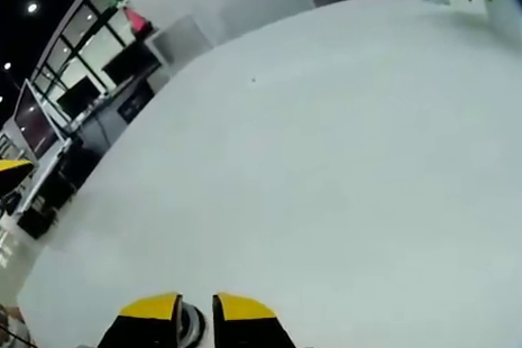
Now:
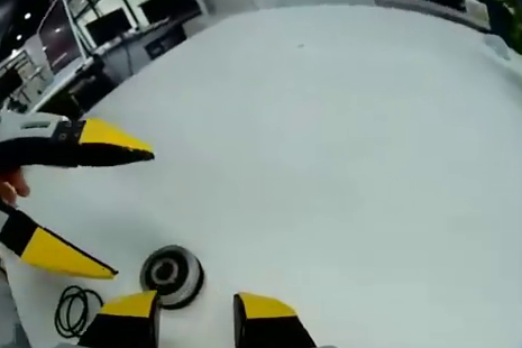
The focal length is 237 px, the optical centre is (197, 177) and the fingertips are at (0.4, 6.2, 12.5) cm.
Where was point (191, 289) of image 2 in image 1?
[195, 333]
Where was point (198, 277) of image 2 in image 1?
[199, 323]
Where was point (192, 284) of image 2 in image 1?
[194, 330]
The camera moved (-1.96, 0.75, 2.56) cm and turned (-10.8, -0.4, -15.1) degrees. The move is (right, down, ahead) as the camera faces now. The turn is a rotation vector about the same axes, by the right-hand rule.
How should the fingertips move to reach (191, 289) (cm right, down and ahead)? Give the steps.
In image 1: (195, 333)
Lens distortion: too large to triangulate
Estimated depth: about 13.4 cm
Right of the camera: about -0.3 cm
Down from the camera: about 6.8 cm
Offset = (right, down, depth) - fingertips = (-0.3, 6.8, 13.4) - (0.4, 6.2, 12.5) = (-0.7, 0.6, 0.9) cm
Would closing now pinch that exact spot? maybe
